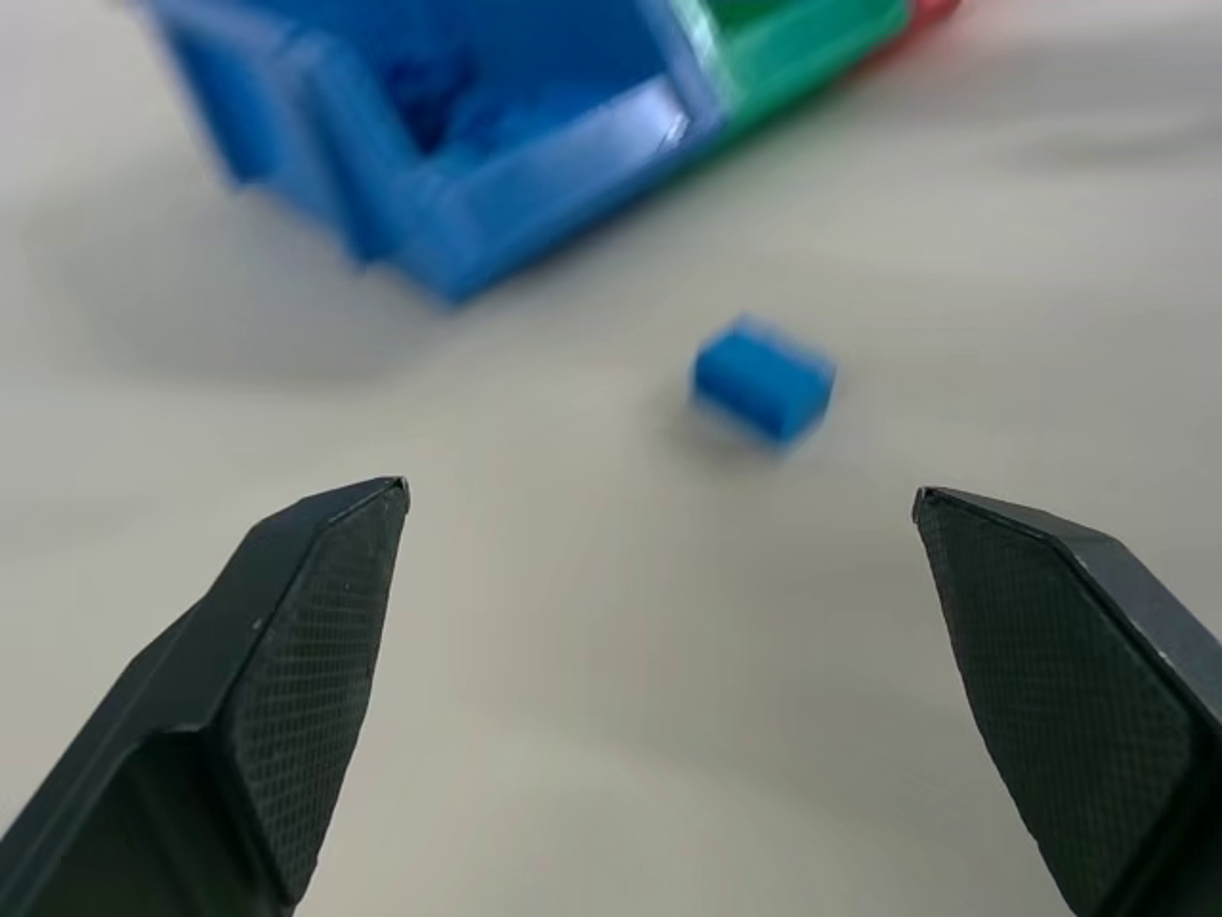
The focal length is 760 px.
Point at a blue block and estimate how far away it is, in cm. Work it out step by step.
Pixel: (762, 381)
Opposite edges: (700, 351), (823, 416)
Span in the image = √((823 - 700)² + (416 - 351)²) = 139 px
True span ≈ 3.6 cm
Distance = focal length · true span / span in the image = 760 · 3.6 / 139 = 19.7 cm
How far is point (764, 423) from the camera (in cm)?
19.1
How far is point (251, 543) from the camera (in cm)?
7.3
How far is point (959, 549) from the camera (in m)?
0.092
